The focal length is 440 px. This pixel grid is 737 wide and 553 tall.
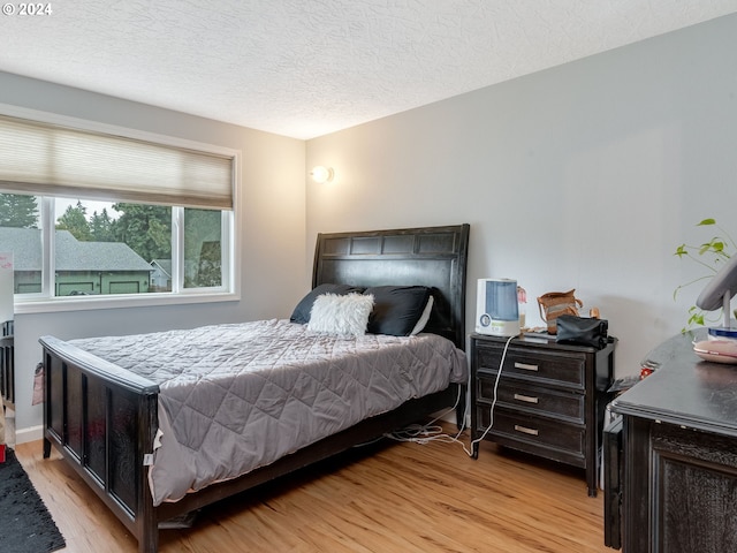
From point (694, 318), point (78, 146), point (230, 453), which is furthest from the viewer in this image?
point (78, 146)

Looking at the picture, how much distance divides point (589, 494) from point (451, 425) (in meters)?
1.17

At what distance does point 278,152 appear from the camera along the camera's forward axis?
438 cm

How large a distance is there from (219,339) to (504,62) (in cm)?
258

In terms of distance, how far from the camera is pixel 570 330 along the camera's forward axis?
2.40 metres

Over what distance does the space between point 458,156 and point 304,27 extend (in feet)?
4.89

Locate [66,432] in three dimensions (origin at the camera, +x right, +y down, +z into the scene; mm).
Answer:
(-1672, 863, 2457)

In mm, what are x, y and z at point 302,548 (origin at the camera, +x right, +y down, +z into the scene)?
(-281, 1156, 1887)

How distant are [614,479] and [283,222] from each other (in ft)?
12.7

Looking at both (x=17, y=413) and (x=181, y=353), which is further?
(x=17, y=413)

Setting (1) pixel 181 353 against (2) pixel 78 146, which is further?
(2) pixel 78 146

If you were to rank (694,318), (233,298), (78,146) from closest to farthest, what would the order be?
1. (694,318)
2. (78,146)
3. (233,298)

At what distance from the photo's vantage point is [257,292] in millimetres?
4266

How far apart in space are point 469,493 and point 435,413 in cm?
98

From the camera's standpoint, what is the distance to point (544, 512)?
2.18 m

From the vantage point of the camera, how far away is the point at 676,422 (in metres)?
0.82

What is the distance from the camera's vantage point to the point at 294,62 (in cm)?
278

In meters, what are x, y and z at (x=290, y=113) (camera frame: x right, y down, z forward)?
(-0.65, -1.37, 3.74)

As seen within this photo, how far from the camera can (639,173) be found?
2543mm

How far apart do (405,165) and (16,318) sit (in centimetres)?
303

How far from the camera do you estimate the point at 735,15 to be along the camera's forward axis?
7.39 feet

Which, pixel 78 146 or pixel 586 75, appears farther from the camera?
pixel 78 146

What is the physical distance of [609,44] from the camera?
101 inches
